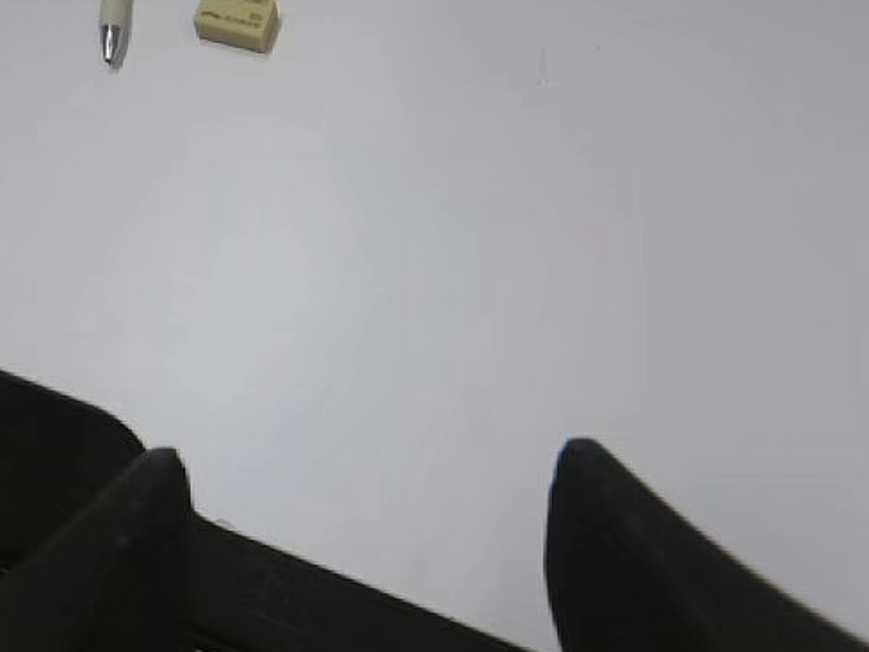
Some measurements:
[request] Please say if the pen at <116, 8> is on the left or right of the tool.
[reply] left
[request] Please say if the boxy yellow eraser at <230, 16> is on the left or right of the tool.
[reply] left
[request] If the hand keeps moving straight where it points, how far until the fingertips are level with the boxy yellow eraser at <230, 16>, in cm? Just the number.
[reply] 30.5
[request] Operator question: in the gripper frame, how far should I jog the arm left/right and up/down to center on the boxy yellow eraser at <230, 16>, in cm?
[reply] 5.7 left and 3.8 up
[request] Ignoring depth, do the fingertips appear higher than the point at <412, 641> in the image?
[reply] yes
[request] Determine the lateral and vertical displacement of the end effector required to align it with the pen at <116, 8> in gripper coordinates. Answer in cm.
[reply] 10.7 left and 4.1 up
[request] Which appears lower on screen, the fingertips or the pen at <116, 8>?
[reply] the fingertips
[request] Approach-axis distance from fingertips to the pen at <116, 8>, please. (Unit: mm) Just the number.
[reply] 313
